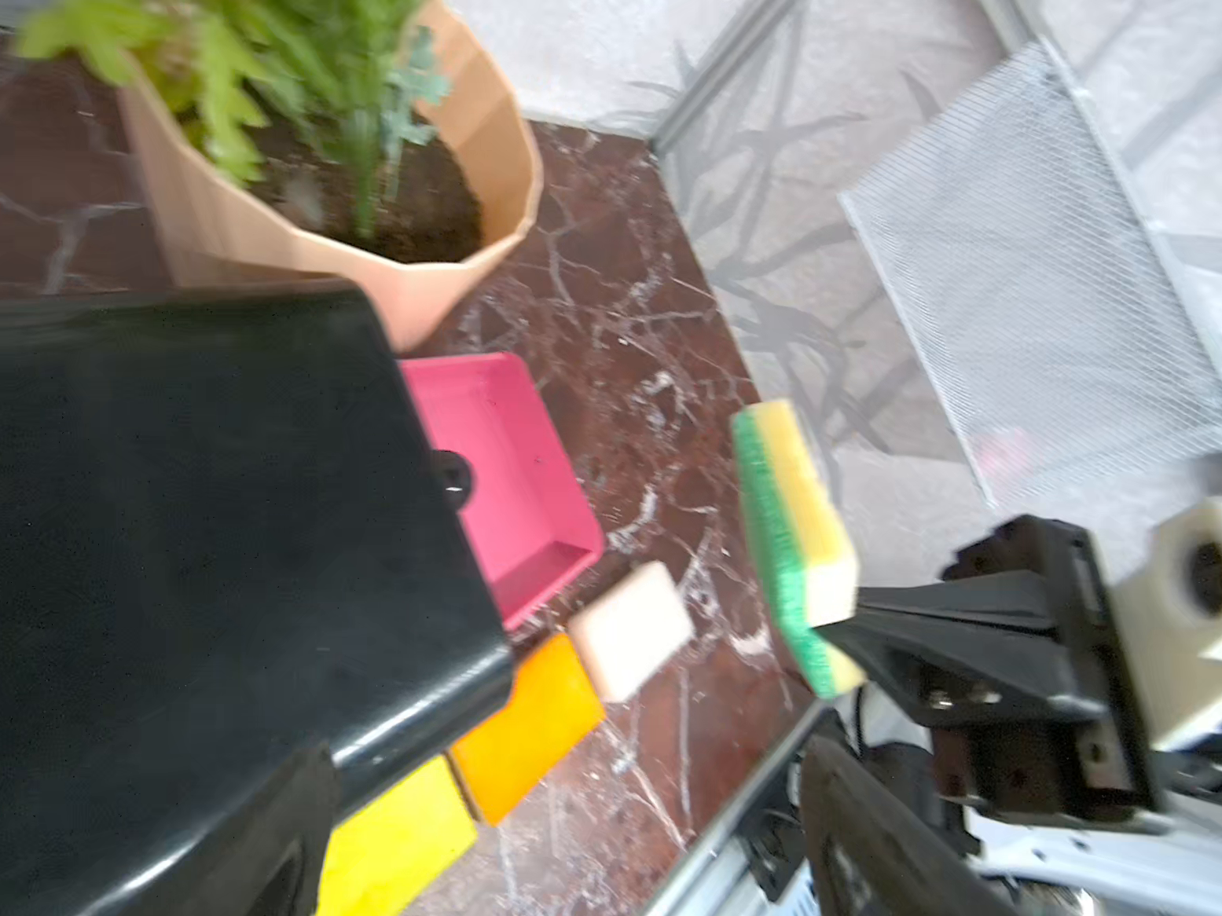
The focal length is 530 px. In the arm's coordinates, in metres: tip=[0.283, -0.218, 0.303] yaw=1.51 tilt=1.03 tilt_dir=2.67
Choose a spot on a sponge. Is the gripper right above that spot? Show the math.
Sponge: at (790, 529)
Spot straight below the gripper: (384, 751)
Error right in the picture ≈ 0.092 m
Error up in the picture ≈ 0.062 m
Picture right, in the arm's axes = (cos(yaw), sin(yaw)) = (cos(1.51), sin(1.51)) = (0.061, 0.998)
Picture up, in the arm's axes = (-sin(yaw), cos(yaw)) = (-0.998, 0.061)
Move = error right · picture right + error up · picture up = 0.092 · (0.061, 0.998) + 0.062 · (-0.998, 0.061) = (-0.056, 0.096) m
Goal = tip + move = (0.283, -0.218) + (-0.056, 0.096) = (0.227, -0.122) m
Length of the move = √((-0.056)² + 0.096²) = 0.111 m
Lined up (within 0.02 m)? 0.111 ≥ 0.02, so no
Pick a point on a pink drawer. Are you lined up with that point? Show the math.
Pink drawer: at (506, 472)
Spot straight below the gripper: (384, 751)
Error right in the picture ≈ 0.119 m
Error up in the picture ≈ 0.187 m
Picture right, in the arm's axes = (cos(yaw), sin(yaw)) = (cos(1.51), sin(1.51)) = (0.061, 0.998)
Picture up, in the arm's axes = (-sin(yaw), cos(yaw)) = (-0.998, 0.061)
Move = error right · picture right + error up · picture up = 0.119 · (0.061, 0.998) + 0.187 · (-0.998, 0.061) = (-0.179, 0.130) m
Goal = tip + move = (0.283, -0.218) + (-0.179, 0.130) = (0.104, -0.088) m
Length of the move = √((-0.179)² + 0.130²) = 0.221 m
Lined up (within 0.02 m)? 0.221 ≥ 0.02, so no
